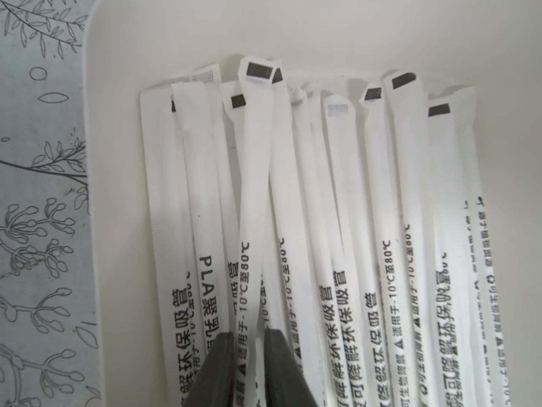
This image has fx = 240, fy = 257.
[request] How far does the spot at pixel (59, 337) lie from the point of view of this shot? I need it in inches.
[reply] Estimated at 3.5 inches.
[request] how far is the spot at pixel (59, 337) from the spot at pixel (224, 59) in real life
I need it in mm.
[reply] They're about 127 millimetres apart.
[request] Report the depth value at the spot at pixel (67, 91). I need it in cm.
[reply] Somewhere near 9.6 centimetres.
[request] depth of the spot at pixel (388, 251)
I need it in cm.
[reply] I'd say 12.0 centimetres.
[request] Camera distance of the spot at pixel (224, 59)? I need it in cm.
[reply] The depth is 10.2 centimetres.
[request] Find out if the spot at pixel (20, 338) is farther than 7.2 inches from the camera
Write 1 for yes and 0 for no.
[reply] 0
